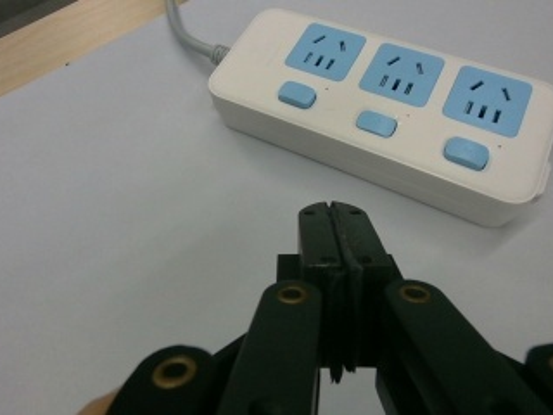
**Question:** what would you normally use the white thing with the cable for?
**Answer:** It's for plugging several electrical devices into one supply.

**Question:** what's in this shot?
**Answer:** A closed black gripper points toward a white power strip with blue outlets and a grey cable, on a pale surface.

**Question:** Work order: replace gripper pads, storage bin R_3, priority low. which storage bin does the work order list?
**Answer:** The work order lists storage bin R_3.

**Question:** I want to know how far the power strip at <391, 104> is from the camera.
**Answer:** about 17.8 cm

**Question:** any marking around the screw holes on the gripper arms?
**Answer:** brass-coloured rings

